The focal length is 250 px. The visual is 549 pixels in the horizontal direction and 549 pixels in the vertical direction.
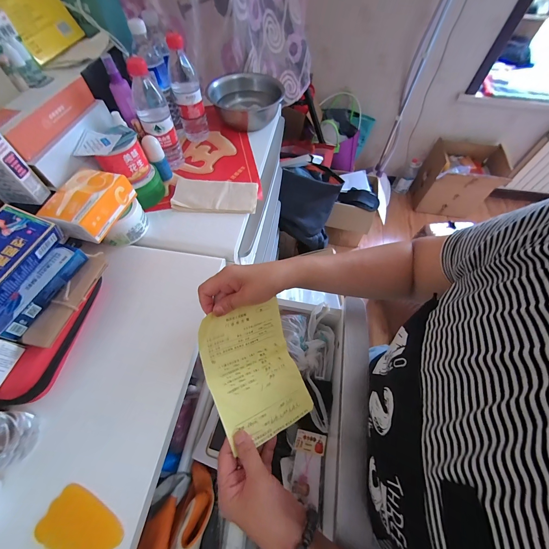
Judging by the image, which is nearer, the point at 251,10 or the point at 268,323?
the point at 268,323

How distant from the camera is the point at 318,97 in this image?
1.50 meters

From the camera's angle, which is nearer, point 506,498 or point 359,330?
point 506,498

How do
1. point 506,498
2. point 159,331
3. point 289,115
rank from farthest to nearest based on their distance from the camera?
point 289,115 → point 159,331 → point 506,498

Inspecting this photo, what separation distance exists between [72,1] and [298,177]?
0.77m

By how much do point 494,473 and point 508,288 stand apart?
138mm

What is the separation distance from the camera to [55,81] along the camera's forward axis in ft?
1.38

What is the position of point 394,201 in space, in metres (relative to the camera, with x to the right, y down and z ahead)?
(0.918, -0.560, 1.890)

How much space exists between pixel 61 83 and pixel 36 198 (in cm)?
20.5

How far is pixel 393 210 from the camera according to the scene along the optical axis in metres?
1.94

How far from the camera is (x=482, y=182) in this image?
1576mm

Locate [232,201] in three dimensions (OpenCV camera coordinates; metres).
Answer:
(-0.090, -0.159, 0.539)

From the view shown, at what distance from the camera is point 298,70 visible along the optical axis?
94.4 cm

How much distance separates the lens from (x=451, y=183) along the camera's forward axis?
5.378ft

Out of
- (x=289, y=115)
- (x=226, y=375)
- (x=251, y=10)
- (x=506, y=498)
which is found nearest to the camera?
(x=506, y=498)

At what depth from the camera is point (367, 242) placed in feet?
5.59

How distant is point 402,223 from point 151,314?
6.575ft

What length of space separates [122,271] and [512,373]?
529mm

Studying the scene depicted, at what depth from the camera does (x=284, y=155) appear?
1.22 metres

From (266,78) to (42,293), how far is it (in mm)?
723

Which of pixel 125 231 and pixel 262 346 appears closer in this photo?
pixel 262 346

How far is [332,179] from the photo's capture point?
1.18 m

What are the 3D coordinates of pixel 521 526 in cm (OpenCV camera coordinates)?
(15.1, 15.4, 15.1)
